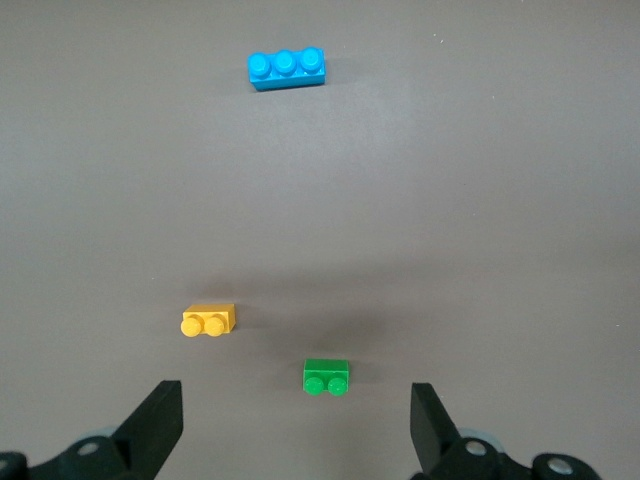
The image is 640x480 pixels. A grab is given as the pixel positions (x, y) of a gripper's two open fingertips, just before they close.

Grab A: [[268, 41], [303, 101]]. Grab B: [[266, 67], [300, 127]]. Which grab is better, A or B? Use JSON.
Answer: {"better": "A", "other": "finger_hits_object"}

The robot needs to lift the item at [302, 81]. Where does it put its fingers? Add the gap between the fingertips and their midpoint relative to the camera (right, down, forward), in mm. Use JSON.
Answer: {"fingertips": [[284, 43], [291, 96]], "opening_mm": 65, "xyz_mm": [-45, -222, 493]}

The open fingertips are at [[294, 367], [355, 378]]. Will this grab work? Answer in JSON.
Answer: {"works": true}

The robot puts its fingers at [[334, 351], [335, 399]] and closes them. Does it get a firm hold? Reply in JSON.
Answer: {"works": true}

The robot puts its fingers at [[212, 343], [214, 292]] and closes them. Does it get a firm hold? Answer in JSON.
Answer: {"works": true}

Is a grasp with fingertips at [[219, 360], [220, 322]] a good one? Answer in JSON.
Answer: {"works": false, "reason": "finger_hits_object"}

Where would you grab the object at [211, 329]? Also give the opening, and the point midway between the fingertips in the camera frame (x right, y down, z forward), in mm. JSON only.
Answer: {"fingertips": [[209, 340], [211, 294]], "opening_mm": 67, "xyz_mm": [-158, 103, 543]}

